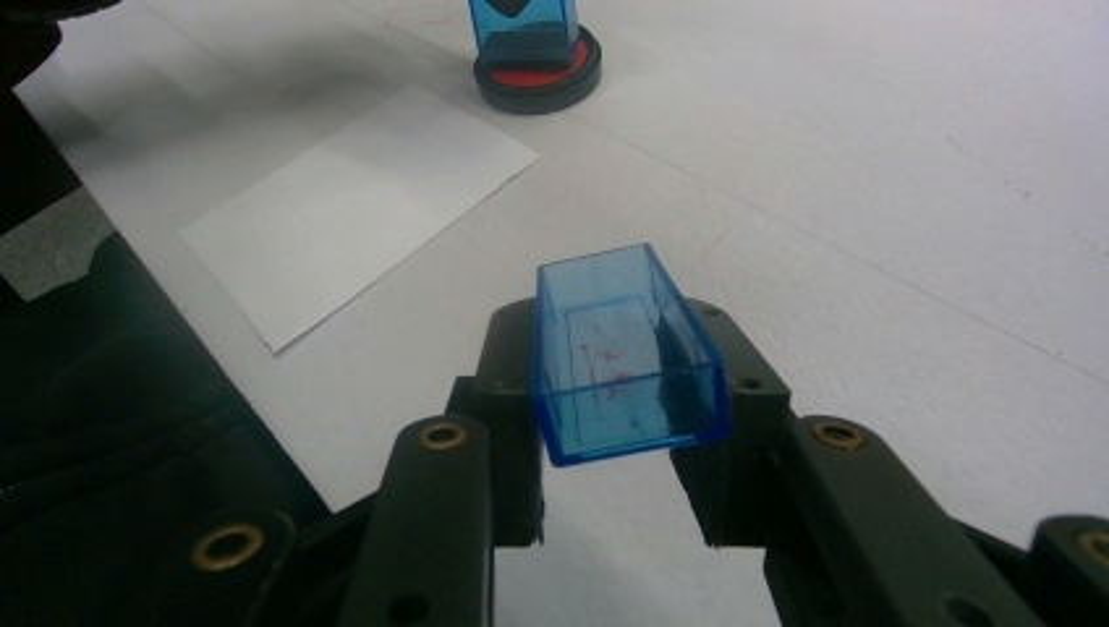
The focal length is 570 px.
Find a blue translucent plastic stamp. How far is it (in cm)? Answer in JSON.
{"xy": [537, 66], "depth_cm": 29.5}
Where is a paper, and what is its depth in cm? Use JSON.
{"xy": [299, 244], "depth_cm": 26.2}
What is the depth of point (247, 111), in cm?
32.9
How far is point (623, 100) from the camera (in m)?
0.293
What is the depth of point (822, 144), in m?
0.259
